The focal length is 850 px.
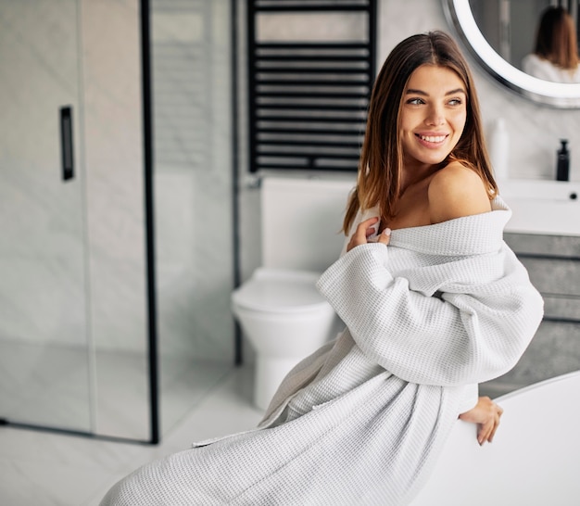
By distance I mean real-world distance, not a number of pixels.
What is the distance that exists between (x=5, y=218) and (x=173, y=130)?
0.72 m

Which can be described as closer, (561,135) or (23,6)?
(23,6)

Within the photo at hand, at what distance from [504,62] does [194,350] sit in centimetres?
180

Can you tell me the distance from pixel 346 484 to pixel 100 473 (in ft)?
5.13

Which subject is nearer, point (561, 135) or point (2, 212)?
point (2, 212)

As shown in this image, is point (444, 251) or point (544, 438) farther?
point (544, 438)

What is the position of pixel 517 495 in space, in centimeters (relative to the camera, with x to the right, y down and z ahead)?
(55, 58, 203)

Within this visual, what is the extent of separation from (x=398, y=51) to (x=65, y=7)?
1.72 m

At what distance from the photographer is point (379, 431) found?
1.71 meters

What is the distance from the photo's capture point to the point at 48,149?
10.0ft

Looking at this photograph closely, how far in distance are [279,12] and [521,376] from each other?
1.87 meters

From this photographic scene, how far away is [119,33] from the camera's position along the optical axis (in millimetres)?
3201

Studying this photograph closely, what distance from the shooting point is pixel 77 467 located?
3.06 metres

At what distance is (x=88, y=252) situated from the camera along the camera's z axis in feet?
10.7

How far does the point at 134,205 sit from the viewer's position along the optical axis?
368 cm

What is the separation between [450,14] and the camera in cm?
352

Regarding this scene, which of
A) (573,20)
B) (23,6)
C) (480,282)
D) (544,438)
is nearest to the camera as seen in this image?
(480,282)

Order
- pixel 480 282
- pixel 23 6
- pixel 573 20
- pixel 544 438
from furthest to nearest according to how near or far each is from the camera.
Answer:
1. pixel 573 20
2. pixel 23 6
3. pixel 544 438
4. pixel 480 282

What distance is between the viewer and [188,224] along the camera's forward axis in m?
3.54

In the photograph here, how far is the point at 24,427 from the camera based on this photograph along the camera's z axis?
3346 millimetres

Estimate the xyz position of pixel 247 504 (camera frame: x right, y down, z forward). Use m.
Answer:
(-0.08, 0.50, 1.69)

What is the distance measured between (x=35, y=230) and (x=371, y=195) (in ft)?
5.62

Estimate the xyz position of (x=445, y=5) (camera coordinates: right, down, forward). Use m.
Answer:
(0.64, -1.03, 3.51)
